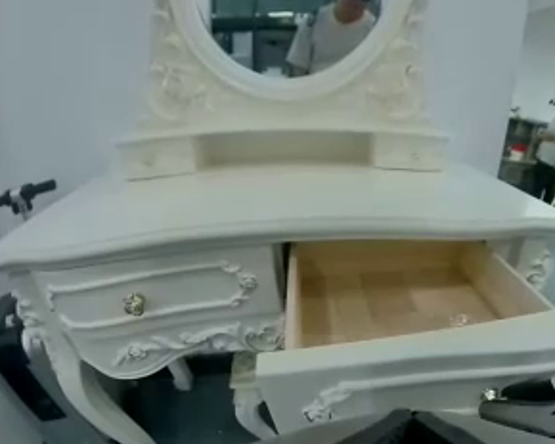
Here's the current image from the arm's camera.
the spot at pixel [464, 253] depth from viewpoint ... 43 cm
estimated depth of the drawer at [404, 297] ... 40 cm
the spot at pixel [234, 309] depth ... 43 cm
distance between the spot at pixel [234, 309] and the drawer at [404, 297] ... 26 cm
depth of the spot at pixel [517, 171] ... 285 cm
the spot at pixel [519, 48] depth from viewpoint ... 59 cm
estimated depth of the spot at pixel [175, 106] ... 70 cm
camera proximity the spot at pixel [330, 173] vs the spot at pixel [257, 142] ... the spot at pixel [330, 173]
